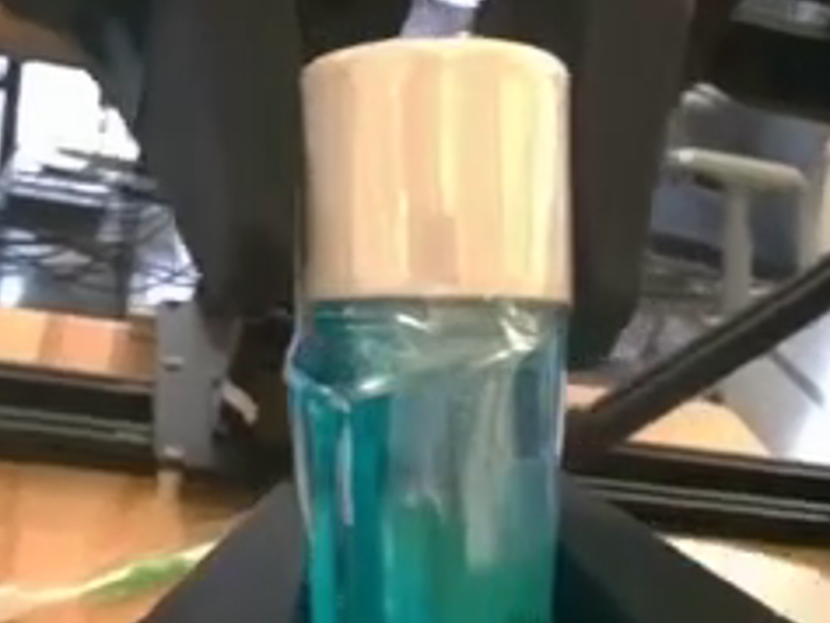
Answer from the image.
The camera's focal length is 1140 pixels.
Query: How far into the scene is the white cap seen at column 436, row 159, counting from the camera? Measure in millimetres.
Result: 84 mm
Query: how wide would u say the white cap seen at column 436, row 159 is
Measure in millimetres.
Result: 20 mm
